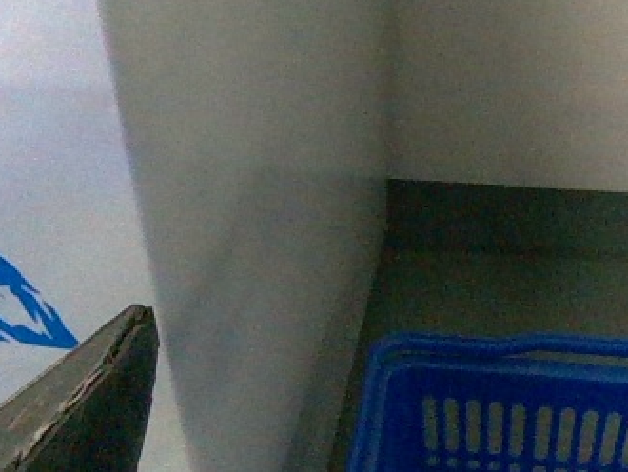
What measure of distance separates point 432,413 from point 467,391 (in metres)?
0.047

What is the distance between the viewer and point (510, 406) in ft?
1.721

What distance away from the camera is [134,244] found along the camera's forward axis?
0.826ft

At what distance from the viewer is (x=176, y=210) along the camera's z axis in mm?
271

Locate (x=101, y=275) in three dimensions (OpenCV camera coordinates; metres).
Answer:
(-0.070, 0.012, 0.262)

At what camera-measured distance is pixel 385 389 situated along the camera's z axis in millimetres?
489

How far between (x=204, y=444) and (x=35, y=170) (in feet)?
0.505

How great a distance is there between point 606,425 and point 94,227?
1.446ft

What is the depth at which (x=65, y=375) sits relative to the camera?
3.47 inches

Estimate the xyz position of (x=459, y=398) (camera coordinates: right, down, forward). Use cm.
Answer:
(10.1, 11.2, 52.7)

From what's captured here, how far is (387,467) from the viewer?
481mm

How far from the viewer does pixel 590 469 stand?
21.86 inches

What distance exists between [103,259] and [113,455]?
172 millimetres

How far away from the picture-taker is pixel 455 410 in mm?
568

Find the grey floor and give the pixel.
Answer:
(552, 280)
